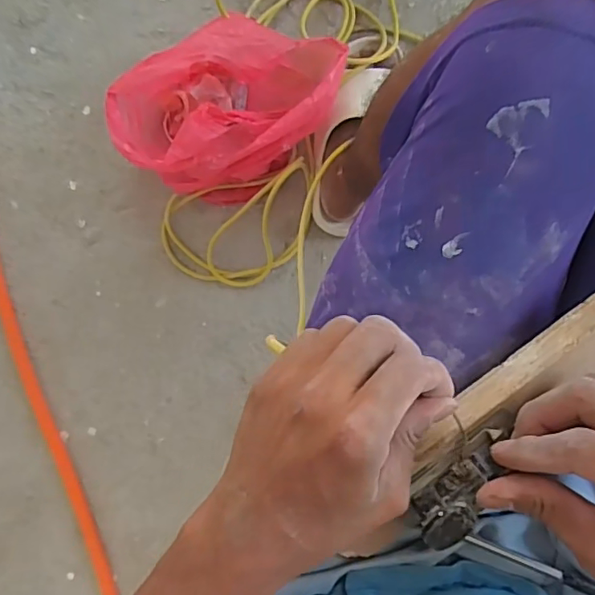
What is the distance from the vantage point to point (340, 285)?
12.42 inches

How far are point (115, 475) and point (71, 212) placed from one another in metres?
0.40

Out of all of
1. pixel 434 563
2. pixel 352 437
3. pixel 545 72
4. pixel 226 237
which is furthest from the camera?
pixel 226 237

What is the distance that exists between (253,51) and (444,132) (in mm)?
419

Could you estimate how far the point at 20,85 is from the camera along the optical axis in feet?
2.74

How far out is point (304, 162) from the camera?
751mm

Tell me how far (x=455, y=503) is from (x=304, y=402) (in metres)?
0.10

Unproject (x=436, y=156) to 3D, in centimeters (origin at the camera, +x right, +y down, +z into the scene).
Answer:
(7.3, -7.4, 29.2)

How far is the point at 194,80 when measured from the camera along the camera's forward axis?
0.70 meters

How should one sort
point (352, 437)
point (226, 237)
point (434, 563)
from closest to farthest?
point (352, 437) → point (434, 563) → point (226, 237)

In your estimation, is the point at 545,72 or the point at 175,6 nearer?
the point at 545,72

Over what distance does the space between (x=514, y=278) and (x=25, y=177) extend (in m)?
0.78

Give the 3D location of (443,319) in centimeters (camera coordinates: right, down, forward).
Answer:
(7.6, 1.1, 28.7)

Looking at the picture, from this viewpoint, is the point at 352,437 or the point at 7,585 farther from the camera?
the point at 7,585

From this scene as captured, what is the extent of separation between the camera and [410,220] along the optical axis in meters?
0.29

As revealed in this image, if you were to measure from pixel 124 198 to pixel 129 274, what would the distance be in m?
0.11

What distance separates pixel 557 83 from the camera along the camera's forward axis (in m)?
0.27

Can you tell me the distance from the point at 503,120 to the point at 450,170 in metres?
0.03

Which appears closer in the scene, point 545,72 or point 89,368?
point 545,72

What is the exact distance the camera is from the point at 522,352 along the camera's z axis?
283 mm

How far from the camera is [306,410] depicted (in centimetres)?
22.9

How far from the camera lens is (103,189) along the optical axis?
834mm

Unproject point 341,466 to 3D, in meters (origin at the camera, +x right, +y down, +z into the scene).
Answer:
(0.018, 0.068, 0.221)
